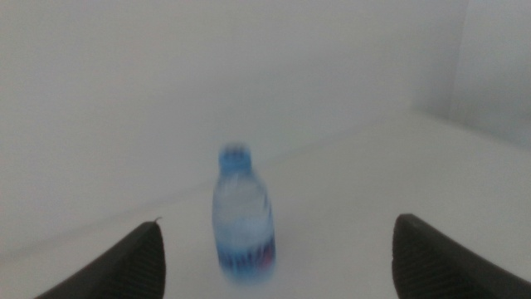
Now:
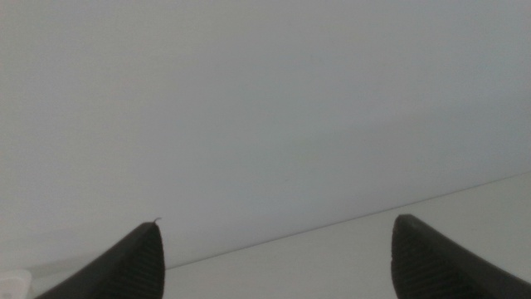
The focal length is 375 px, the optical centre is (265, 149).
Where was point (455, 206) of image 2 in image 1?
[335, 156]
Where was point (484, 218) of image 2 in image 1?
[362, 161]
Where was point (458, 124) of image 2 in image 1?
[326, 74]
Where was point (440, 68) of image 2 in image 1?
[298, 16]
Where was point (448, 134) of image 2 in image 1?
[318, 86]
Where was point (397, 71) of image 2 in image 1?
[257, 20]
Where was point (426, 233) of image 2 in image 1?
on the gripper
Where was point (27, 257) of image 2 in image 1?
out of view
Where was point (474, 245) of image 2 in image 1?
[353, 185]
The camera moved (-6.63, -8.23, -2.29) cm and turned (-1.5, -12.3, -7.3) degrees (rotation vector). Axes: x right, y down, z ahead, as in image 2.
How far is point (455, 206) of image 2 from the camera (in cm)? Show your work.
Same point in image 1: (335, 156)
Lens distortion: small
Without the rotation = (335, 156) rotated by (1.5, 12.3, 7.3) degrees = (422, 161)
Disparity in y = 161 - 206 = -45 px
Pixels from centre = 161 - 149 = 12 px
Depth = (focal length * move down - pixels from centre * move ahead) / disparity = (375 * (-8.23) - 12 * (-2.29)) / (-45) = (-3086.25 - (-27.48)) / (-45) = -3058.77 / (-45) = 68.0 cm
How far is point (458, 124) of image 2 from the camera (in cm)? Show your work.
Same point in image 1: (326, 74)
Lens distortion: small
Without the rotation = (326, 74) rotated by (1.5, 12.3, 7.3) degrees = (424, 73)
Disparity in y = 73 - 124 = -51 px
Pixels from centre = 73 - 149 = -76 px
Depth = (focal length * move down - pixels from centre * move ahead) / disparity = (375 * (-8.23) - (-76) * (-2.29)) / (-51) = (-3086.25 - 174.04) / (-51) = -3260.29 / (-51) = 63.9 cm
